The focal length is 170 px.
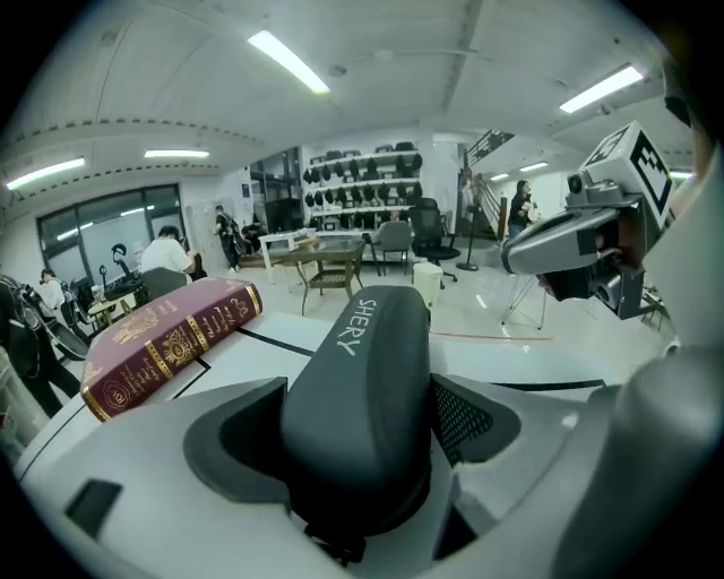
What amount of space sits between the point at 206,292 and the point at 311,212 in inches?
122.75

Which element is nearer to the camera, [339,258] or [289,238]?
[339,258]

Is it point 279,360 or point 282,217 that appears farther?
point 282,217

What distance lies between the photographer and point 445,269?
8.910 ft

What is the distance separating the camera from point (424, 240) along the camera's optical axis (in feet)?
7.37

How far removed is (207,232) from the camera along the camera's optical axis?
3.20 m

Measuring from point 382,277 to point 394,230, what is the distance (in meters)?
0.70

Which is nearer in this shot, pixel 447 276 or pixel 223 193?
pixel 447 276

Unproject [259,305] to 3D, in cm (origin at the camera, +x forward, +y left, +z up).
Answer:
(20.4, 13.3, -2.0)

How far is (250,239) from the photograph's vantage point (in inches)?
161.73

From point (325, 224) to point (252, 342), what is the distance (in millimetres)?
3178

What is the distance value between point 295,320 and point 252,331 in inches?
2.10

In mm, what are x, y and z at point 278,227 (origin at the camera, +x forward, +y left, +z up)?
(2241, 1187, 903)

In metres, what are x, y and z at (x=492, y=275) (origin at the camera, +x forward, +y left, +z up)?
(2.407, -2.169, 0.248)

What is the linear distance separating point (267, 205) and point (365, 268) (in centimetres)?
182.8

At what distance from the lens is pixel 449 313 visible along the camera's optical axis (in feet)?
5.17

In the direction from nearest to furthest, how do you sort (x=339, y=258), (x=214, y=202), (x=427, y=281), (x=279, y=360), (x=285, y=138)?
(x=279, y=360) < (x=339, y=258) < (x=427, y=281) < (x=285, y=138) < (x=214, y=202)

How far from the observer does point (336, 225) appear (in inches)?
116.97

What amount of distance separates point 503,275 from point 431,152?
8.022ft

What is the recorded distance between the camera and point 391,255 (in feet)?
10.38

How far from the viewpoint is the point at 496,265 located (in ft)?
9.40

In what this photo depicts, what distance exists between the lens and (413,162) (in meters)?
2.09

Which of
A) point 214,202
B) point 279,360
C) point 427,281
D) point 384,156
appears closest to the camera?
point 279,360
